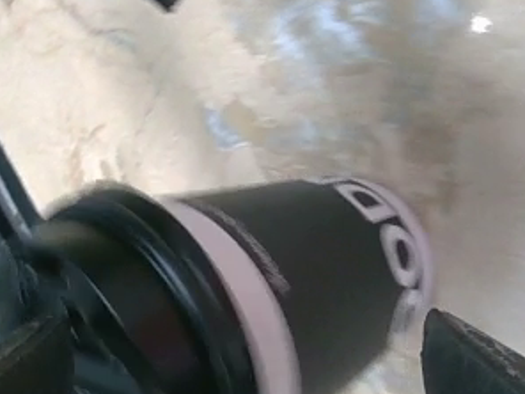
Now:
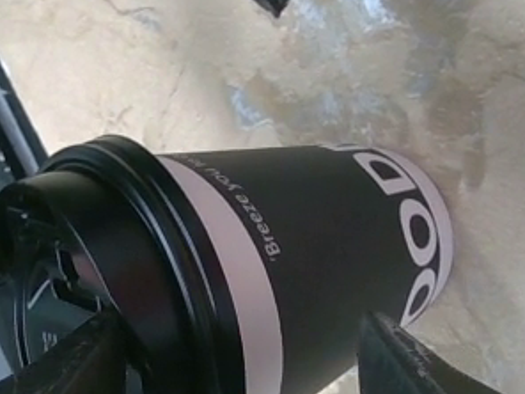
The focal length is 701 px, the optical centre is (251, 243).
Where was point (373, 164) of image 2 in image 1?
[356, 194]
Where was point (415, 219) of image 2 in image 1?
[399, 243]
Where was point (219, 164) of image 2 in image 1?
[222, 205]
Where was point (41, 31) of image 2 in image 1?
[8, 45]
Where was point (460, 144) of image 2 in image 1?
[433, 173]
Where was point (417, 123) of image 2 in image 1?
[393, 152]
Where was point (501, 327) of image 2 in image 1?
hidden
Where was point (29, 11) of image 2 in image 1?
out of view
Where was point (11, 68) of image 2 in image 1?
out of view
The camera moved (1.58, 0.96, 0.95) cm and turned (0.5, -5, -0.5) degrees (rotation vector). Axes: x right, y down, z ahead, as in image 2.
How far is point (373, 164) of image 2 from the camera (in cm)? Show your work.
Match in image 1: (356, 194)
Lens distortion: small
Corrected for the turn = (356, 194) rotated by (-0.5, 5, 0.5) degrees = (420, 201)
Shift in x = 420 − 373 = 47 px
Pixels from centre = 420 − 251 = 169 px
Depth = (focal length × move right − pixels from centre × move ahead) / shift = (701 × 1.58 − 169 × 0.95) / 47 = (1107.58 − 160.55) / 47 = 947.03 / 47 = 20.1 cm
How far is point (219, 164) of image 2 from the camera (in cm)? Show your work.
Match in image 1: (222, 205)
Lens distortion: small
Corrected for the turn = (222, 205) rotated by (-0.5, 5, 0.5) degrees = (284, 211)
Shift in x = 284 − 219 = 65 px
Pixels from centre = 284 − 251 = 33 px
Depth = (focal length × move right − pixels from centre × move ahead) / shift = (701 × 1.58 − 33 × 0.95) / 65 = (1107.58 − 31.35) / 65 = 1076.23 / 65 = 16.6 cm
